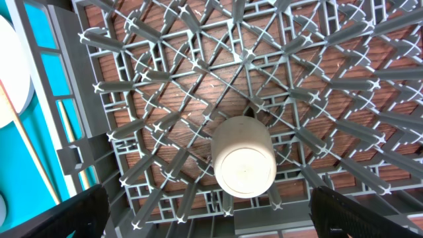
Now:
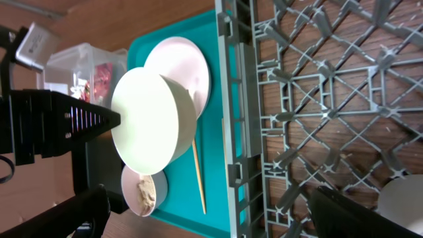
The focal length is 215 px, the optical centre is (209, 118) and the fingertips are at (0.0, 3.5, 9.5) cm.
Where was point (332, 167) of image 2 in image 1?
[169, 129]
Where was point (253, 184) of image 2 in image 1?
[107, 165]
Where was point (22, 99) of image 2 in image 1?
out of view
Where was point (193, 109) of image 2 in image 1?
out of view
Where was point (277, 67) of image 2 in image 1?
[106, 35]
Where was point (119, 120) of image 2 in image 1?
out of view
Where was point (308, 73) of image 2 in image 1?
[140, 40]
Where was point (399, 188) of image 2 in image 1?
[220, 131]
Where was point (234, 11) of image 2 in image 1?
out of view
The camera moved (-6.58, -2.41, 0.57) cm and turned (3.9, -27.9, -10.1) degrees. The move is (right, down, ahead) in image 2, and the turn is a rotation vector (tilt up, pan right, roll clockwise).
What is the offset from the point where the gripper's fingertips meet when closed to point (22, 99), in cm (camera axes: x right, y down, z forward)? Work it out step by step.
Same point in image 1: out of view, so can't triangulate
Depth ≈ 19.1 cm
Right of the camera ≈ -16.9 cm
Down from the camera ≈ -1.7 cm
Offset = (right, down, depth) - fingertips = (-16.9, -1.7, 19.1) - (0.0, 3.5, 9.5) = (-16.9, -5.2, 9.6) cm
Would the fingertips close on that exact spot? no
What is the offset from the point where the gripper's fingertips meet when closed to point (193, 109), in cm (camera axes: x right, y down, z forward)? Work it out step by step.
Same point in image 1: out of view, so can't triangulate
Depth ≈ 23.9 cm
Right of the camera = (x - centre x) × depth / focal length = (193 - 209) × 23.9 / 215 = -1.8 cm
Down from the camera = (y - centre y) × depth / focal length = (109 - 118) × 23.9 / 215 = -1.0 cm
Offset = (right, down, depth) - fingertips = (-1.8, -1.0, 23.9) - (0.0, 3.5, 9.5) = (-1.8, -4.5, 14.4) cm
Would the fingertips close on that exact spot? no
